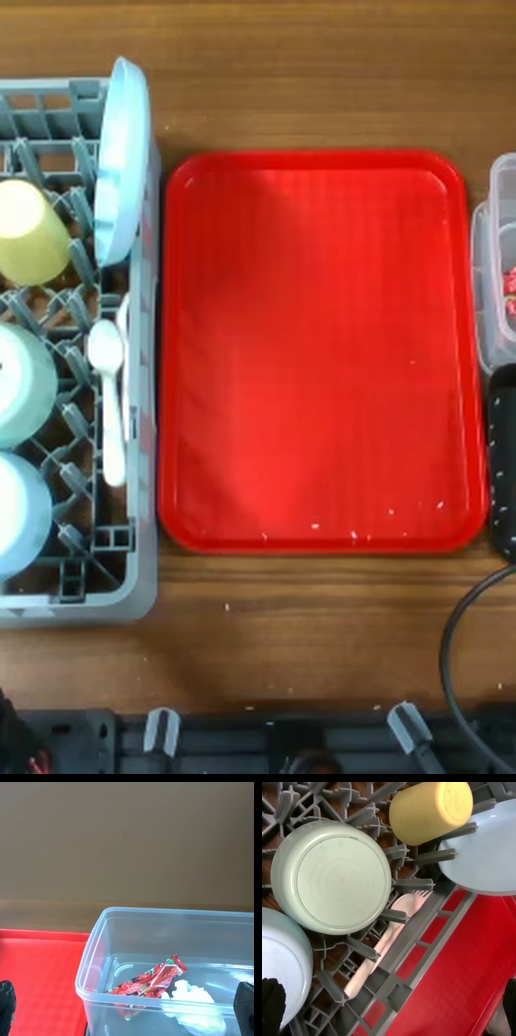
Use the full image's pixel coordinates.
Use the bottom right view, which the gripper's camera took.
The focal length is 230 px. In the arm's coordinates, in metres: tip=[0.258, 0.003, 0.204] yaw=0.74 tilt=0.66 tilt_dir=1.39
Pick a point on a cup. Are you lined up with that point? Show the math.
Cup: at (430, 811)
Spot straight below the gripper: (303, 927)
Gap right in the picture ≈ 0.119 m
Gap up in the picture ≈ 0.130 m
Picture right, in the arm's axes = (cos(yaw), sin(yaw)) = (cos(0.74), sin(0.74)) = (0.738, 0.674)
Picture up, in the arm's axes = (-sin(yaw), cos(yaw)) = (-0.674, 0.738)
Move = gap right × picture right + gap up × picture up = 0.119 × (0.738, 0.674) + 0.130 × (-0.674, 0.738) = (0.000, 0.176) m
New position = tip + move = (0.258, 0.003) + (0.000, 0.176) = (0.258, 0.179) m
Distance to move = √(0.000² + 0.176²) = 0.176 m
Lined up (within 0.02 m)? 0.176 ≥ 0.02, so no
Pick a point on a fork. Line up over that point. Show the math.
Fork: at (418, 902)
Spot straight below the gripper: (303, 927)
Gap right in the picture ≈ 0.152 m
Gap up in the picture ≈ 0.027 m
Picture right, in the arm's axes = (cos(yaw), sin(yaw)) = (cos(0.74), sin(0.74)) = (0.738, 0.674)
Picture up, in the arm's axes = (-sin(yaw), cos(yaw)) = (-0.674, 0.738)
Move = gap right × picture right + gap up × picture up = 0.152 × (0.738, 0.674) + 0.027 × (-0.674, 0.738) = (0.094, 0.122) m
New position = tip + move = (0.258, 0.003) + (0.094, 0.122) = (0.352, 0.125) m
Distance to move = √(0.094² + 0.122²) = 0.154 m
Lined up already (within 0.02 m)? 0.154 ≥ 0.02, so no
